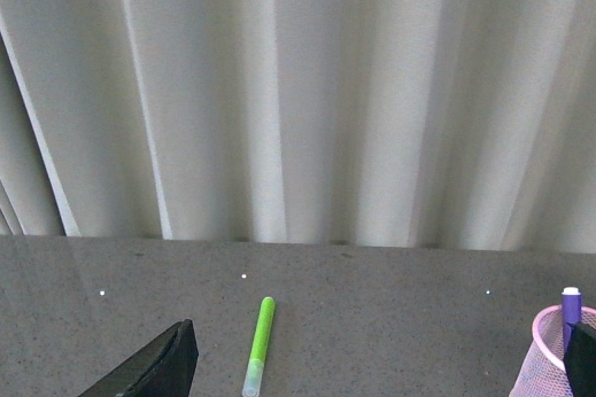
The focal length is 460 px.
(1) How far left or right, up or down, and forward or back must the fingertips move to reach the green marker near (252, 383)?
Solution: Left: 8.6 cm / down: 26.0 cm / forward: 23.0 cm.
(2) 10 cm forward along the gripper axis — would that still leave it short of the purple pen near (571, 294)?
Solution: Yes.
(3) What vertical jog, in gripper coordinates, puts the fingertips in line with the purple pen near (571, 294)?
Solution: Down: 16.2 cm.
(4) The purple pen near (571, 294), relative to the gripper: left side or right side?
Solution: Right.
